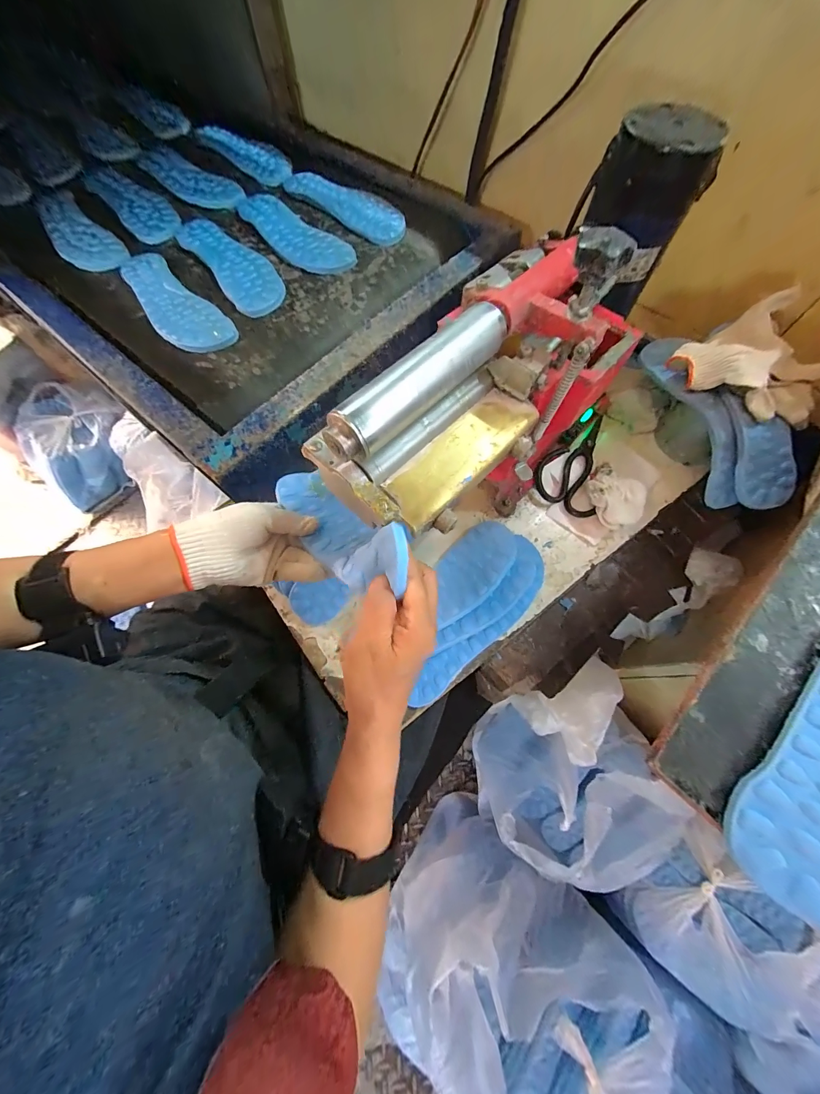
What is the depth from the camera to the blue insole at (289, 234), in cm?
55.7
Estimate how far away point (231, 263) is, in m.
0.53
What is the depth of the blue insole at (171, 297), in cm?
50.0
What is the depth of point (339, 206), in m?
0.59
